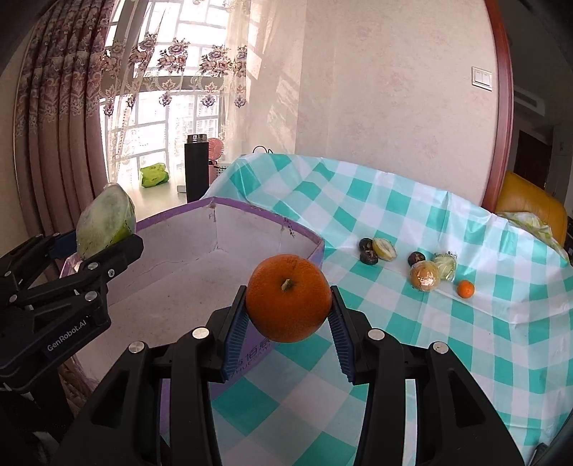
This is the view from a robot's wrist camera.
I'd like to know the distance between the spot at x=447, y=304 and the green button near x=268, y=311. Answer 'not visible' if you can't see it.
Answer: not visible
the spot at x=315, y=423 or the spot at x=443, y=292 nearer to camera
Answer: The spot at x=315, y=423.
Locate a tall black bottle with one point. Answer 'not visible' if you can't see it.
Answer: x=196, y=168
Compare the depth of the spot at x=290, y=265 and the spot at x=399, y=226; which is closer to the camera?
Answer: The spot at x=290, y=265.
